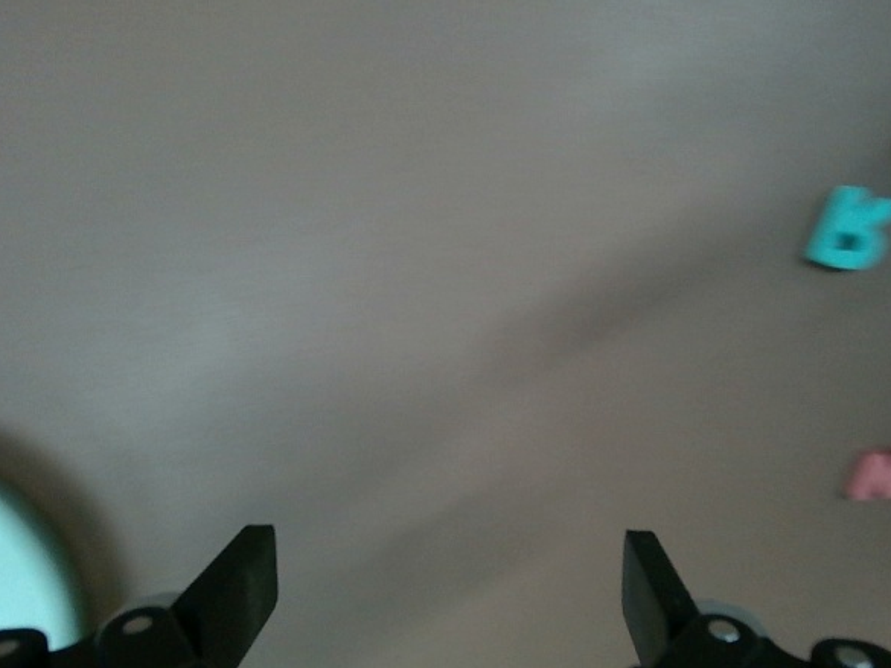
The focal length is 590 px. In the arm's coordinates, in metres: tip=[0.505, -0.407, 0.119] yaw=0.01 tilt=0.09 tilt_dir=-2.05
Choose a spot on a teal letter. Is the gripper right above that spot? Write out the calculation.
Teal letter: pixel (850, 241)
Spot straight below the gripper: (478, 416)
Error right in the picture ≈ 0.170 m
Error up in the picture ≈ 0.082 m
Picture right, in the arm's axes = (cos(yaw), sin(yaw)) = (cos(0.01), sin(0.01)) = (1.000, 0.010)
Picture up, in the arm's axes = (-sin(yaw), cos(yaw)) = (-0.010, 1.000)
Move = error right · picture right + error up · picture up = 0.170 · (1.000, 0.010) + 0.082 · (-0.010, 1.000) = (0.169, 0.084) m
Target = tip + move = (0.505, -0.407) + (0.169, 0.084) = (0.674, -0.323) m
Distance to move = √(0.169² + 0.084²) = 0.189 m
Lined up (within 0.02 m)? 0.189 ≥ 0.02, so no
